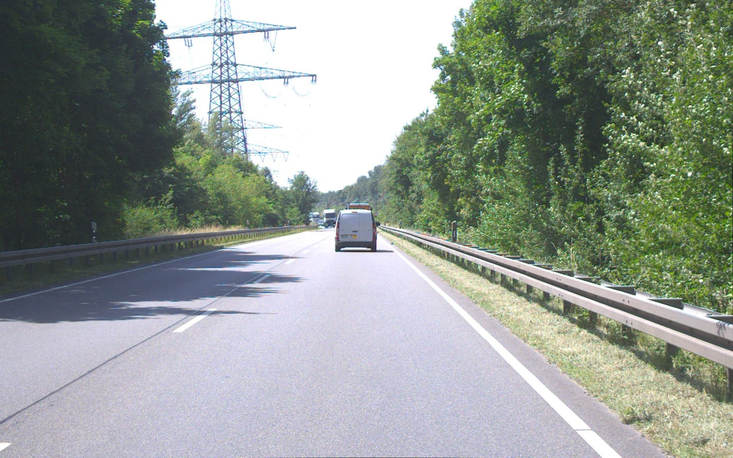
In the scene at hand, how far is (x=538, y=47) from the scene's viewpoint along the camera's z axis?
33.8 m

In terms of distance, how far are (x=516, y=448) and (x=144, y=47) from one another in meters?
39.3

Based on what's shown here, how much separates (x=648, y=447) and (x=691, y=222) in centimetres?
710

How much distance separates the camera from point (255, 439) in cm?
874

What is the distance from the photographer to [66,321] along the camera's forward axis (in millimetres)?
18175

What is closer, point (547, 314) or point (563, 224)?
point (547, 314)

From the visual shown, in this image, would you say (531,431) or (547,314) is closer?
(531,431)

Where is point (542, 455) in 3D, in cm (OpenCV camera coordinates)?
(112, 145, 824)

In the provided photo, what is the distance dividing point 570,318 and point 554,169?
24.2m

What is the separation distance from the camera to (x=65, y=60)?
28.9 meters

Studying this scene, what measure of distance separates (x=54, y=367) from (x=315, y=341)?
370 cm

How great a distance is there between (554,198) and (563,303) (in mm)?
21185

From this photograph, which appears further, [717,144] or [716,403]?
[717,144]

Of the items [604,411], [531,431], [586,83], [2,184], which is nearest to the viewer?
[531,431]

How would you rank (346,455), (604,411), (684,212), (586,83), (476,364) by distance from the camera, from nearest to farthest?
(346,455) → (604,411) → (476,364) → (684,212) → (586,83)

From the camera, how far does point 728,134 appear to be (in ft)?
53.2

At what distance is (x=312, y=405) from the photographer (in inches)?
408

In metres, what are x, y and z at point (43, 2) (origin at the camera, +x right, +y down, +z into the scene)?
(-7.08, -4.88, 28.90)

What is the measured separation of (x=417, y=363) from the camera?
13.4 meters

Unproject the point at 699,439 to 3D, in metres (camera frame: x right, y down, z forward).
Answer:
(2.16, 1.37, 8.41)

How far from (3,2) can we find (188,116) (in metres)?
27.4

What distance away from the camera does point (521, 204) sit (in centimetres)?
4623

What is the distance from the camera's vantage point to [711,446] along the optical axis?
26.9 feet
